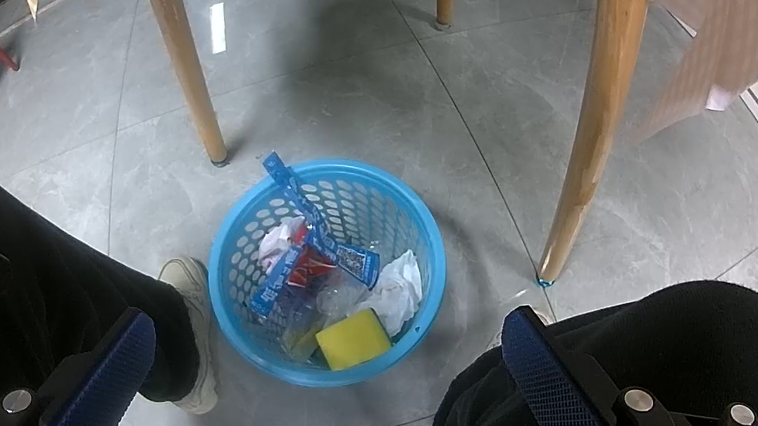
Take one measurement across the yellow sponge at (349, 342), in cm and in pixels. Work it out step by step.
True size: about 8.9 cm
Opposite edges: (323, 356), (382, 327)
Size in pixels = sqrt((382 - 323)^2 + (356 - 327)^2) = 66 px
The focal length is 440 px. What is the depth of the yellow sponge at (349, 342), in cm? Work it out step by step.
Distance from the camera = focal length * true size / size in pixels = 440 * 8.9 / 66 = 59.3 cm
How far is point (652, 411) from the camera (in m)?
0.06
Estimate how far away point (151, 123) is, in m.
0.93
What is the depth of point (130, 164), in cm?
88.1
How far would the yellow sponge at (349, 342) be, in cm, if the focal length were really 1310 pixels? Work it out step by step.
Distance from the camera = focal length * true size / size in pixels = 1310 * 8.9 / 66 = 176.7 cm
